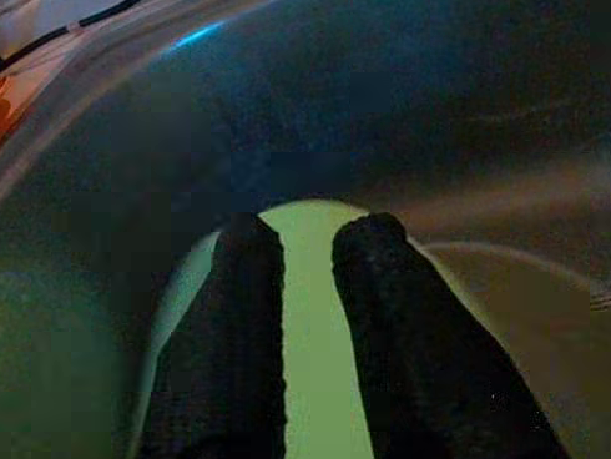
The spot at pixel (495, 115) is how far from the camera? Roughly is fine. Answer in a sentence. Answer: The spot at pixel (495, 115) sits 286 millimetres from the camera.
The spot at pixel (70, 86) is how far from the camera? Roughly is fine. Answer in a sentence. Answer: The spot at pixel (70, 86) sits 296 millimetres from the camera.
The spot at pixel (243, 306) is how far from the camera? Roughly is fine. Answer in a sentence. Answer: The spot at pixel (243, 306) sits 71 millimetres from the camera.
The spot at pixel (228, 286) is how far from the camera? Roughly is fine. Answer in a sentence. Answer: The spot at pixel (228, 286) sits 74 millimetres from the camera.
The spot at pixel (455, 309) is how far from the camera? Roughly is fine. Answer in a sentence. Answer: The spot at pixel (455, 309) sits 71 millimetres from the camera.
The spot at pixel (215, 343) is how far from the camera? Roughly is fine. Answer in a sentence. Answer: The spot at pixel (215, 343) sits 64 millimetres from the camera.
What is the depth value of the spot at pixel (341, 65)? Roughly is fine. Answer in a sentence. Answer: Seen from the camera, the spot at pixel (341, 65) lies at a depth of 276 millimetres.
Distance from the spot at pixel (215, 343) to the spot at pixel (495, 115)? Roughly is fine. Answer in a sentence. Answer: In the real scene, the spot at pixel (495, 115) and the spot at pixel (215, 343) are separated by 265 millimetres, point to point.
